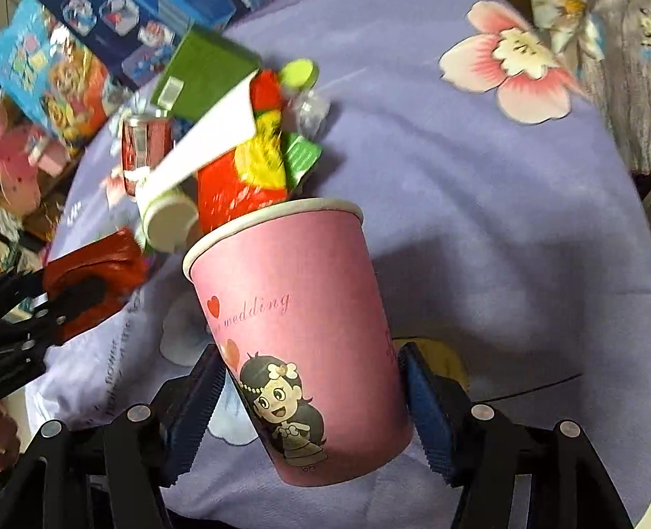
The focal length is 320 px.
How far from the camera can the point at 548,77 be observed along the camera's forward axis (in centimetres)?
17.3

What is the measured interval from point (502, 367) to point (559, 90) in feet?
0.66

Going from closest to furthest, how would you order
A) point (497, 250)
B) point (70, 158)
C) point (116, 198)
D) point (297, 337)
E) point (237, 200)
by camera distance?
point (297, 337), point (497, 250), point (237, 200), point (116, 198), point (70, 158)

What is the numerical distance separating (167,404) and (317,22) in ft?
1.49

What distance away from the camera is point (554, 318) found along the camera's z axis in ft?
0.44

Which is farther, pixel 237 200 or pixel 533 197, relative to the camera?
pixel 237 200

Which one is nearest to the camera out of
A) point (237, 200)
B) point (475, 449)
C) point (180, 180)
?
point (475, 449)

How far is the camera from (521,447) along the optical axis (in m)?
0.06

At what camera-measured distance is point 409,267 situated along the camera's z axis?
183 millimetres

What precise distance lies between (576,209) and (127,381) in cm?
36.9

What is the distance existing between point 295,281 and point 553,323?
135 mm

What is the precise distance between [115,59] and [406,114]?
1.967 feet

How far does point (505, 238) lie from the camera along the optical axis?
16.2 cm

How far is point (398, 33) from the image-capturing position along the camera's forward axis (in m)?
0.27

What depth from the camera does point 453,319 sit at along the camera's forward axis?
0.530 ft

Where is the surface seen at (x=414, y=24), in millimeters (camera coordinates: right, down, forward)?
(97, -252, 262)

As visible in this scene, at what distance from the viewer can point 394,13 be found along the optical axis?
286mm

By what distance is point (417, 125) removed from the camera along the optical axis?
0.736ft

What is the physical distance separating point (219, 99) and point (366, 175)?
0.664 ft

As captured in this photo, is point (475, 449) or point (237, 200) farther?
point (237, 200)

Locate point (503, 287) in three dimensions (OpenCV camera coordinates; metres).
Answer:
(0.095, 0.012, 0.153)

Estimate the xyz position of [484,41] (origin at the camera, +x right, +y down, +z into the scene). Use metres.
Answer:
(0.141, -0.194, 0.207)

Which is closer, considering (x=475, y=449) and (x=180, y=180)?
(x=475, y=449)
